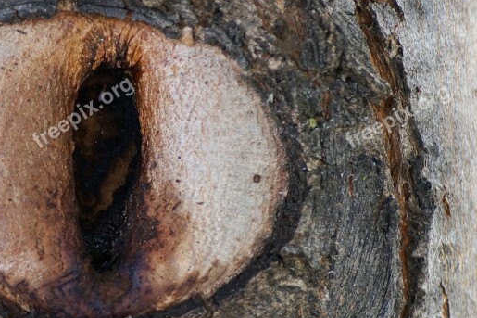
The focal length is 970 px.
please estimate depth for the dark hole in trunk
[cm] Just the number.

35.3

How far away does the eye-shaped knot sit from the point where this was shot, in cm? Just the number.

31.4

Please estimate how far the eye-shaped knot seen at [48, 154] lies from pixel [9, 237]. [cm] Just the number.

3.0

Give me the range from the camera to pixel [169, 242]. [cm] Just the number.

30.8

How far does the camera sit from pixel [175, 170], in cm? Just the number.

30.8

How far into the scene is pixel [9, 237], counting from the camera, in cm? Just the number.

30.3

Camera-to-pixel [214, 192] range, in cm? Just the number.

30.5

